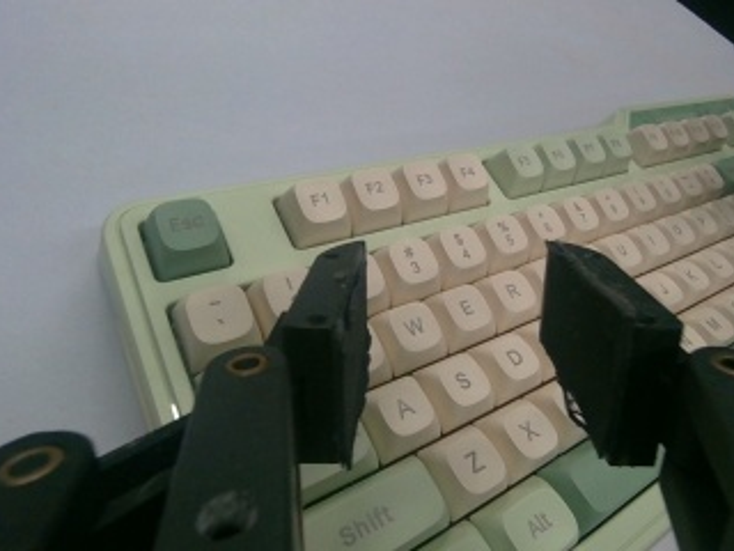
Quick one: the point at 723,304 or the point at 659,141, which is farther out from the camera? the point at 659,141
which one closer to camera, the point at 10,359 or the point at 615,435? the point at 615,435
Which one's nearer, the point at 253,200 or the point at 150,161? the point at 253,200
